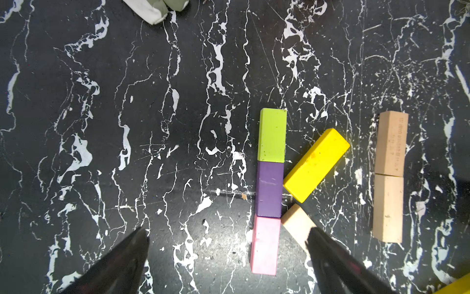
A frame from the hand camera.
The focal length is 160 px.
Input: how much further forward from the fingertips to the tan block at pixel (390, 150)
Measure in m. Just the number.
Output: 0.12
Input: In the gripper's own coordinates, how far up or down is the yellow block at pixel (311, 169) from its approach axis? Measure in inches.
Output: 1 down
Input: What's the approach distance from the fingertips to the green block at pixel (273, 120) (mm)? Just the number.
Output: 126
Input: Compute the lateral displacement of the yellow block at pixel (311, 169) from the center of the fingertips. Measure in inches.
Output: 4 to the right
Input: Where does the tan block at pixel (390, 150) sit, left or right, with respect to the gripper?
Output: right
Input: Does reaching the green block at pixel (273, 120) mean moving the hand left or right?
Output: right
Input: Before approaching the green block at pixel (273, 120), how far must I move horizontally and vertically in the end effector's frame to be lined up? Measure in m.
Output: 0.05 to the right; 0.02 up
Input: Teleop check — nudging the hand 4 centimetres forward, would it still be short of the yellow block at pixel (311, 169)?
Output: yes
